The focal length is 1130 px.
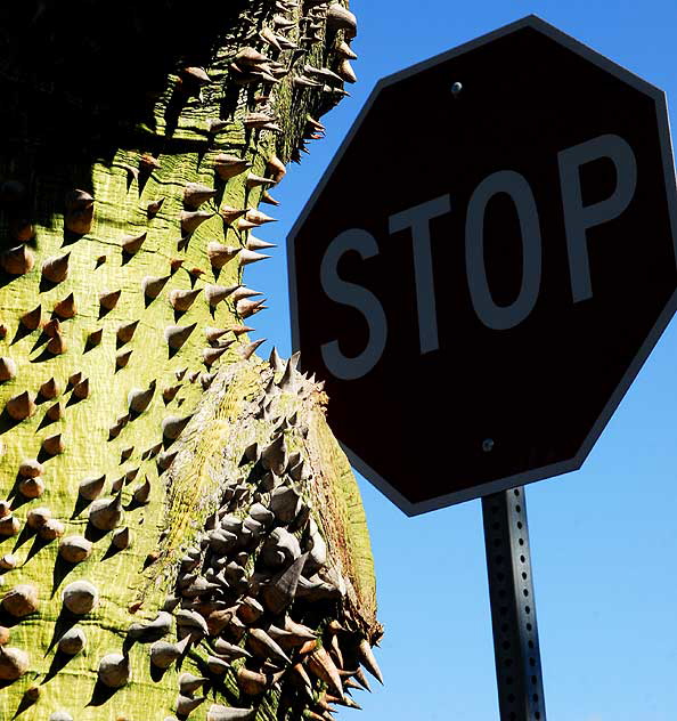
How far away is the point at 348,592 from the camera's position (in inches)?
55.3

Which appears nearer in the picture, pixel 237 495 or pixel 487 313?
pixel 237 495

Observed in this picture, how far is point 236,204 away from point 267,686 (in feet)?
2.10

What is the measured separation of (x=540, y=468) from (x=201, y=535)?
2.53ft

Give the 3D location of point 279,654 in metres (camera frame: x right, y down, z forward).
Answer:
(-0.07, 0.34, 1.30)

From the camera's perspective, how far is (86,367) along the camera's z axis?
52.2 inches

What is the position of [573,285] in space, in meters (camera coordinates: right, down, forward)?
(0.40, -0.13, 1.94)

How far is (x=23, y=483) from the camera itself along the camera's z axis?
1.26 metres

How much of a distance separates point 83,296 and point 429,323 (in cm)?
90

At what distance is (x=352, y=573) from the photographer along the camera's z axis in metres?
1.44

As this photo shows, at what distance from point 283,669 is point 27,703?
30 cm

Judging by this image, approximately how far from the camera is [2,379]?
130 centimetres

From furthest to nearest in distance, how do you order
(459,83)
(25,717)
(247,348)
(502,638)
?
(459,83) > (502,638) > (247,348) > (25,717)

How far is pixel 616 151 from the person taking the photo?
194 centimetres

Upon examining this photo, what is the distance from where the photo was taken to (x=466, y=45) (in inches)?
86.1

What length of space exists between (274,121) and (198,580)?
2.23ft

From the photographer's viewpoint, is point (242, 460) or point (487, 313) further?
point (487, 313)

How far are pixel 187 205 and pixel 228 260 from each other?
89mm

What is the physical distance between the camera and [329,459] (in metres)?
1.47

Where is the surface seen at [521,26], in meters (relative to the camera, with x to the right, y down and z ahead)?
(0.34, -0.62, 2.11)

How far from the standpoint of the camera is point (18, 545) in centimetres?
125

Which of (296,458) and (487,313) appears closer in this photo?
(296,458)

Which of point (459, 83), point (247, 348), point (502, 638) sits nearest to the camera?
point (247, 348)
